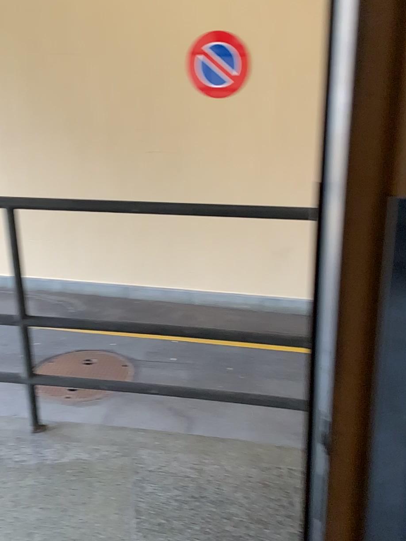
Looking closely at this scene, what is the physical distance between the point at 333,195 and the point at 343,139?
66 millimetres

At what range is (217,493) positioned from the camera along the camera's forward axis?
92.9 inches

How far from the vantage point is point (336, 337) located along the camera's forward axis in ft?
2.64

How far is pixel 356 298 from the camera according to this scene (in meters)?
0.78

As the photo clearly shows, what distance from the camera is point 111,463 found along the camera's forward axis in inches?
99.4

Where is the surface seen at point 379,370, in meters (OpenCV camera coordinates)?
(0.20, 0.12, 0.82)

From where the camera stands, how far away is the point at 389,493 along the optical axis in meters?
0.88

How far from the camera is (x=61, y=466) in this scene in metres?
2.51

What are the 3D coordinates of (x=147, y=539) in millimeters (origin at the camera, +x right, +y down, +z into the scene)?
(-170, 827, 2148)

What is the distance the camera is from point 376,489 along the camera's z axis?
883 mm

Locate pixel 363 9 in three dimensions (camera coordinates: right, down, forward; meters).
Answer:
(0.15, -0.25, 0.68)

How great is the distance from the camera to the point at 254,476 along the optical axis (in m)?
2.44

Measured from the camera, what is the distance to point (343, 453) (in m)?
0.86
